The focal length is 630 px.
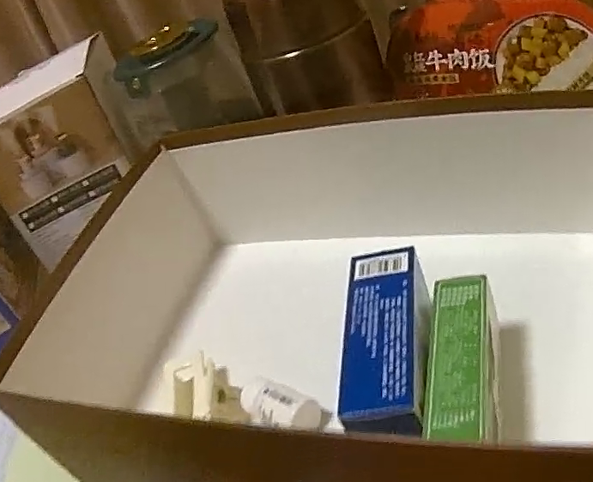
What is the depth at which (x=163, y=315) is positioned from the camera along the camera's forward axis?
501mm

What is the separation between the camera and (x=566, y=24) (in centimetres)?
46.2

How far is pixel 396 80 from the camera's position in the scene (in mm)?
563

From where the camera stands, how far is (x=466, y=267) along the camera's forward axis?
0.438 m

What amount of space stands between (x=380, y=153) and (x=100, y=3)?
118.3cm

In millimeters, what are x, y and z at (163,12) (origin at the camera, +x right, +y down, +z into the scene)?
(-331, -542, 1439)

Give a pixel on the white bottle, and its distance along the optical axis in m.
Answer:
[285,403], 0.368 m

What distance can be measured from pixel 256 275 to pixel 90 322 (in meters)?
0.143

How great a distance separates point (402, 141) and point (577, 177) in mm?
118

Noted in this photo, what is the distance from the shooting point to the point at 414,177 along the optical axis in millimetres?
441

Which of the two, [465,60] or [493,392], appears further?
[465,60]

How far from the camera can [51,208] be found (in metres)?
0.580

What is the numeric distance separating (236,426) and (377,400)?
0.082 meters

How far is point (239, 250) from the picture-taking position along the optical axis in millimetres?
550

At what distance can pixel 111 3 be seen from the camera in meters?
1.363

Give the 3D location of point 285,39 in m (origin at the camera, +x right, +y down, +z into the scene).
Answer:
(-0.014, -0.159, 0.490)

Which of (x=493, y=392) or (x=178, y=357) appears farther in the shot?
(x=178, y=357)

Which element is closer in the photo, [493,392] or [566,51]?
[493,392]
